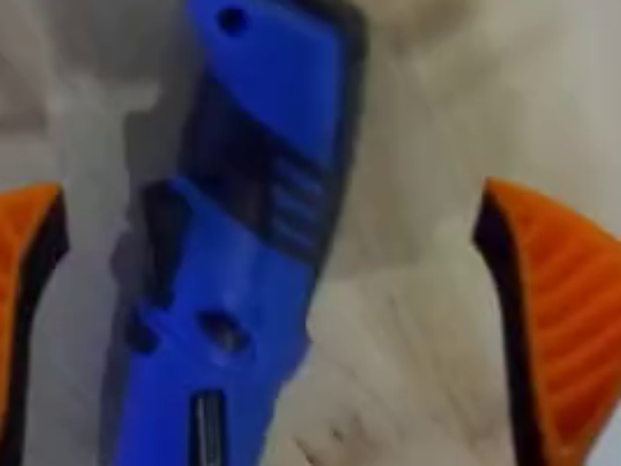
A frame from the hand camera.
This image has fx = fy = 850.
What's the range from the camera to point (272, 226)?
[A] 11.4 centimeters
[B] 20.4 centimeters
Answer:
[B] 20.4 centimeters
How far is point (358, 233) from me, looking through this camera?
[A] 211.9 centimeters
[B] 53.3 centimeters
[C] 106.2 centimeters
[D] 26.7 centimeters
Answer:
[D] 26.7 centimeters
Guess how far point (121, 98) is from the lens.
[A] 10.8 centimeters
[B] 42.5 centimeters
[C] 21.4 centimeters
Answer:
[C] 21.4 centimeters
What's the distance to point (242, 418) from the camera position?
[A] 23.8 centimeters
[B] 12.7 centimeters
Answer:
[A] 23.8 centimeters
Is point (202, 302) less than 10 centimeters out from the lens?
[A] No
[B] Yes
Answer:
[A] No
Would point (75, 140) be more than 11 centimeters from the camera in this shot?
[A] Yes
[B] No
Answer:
[A] Yes
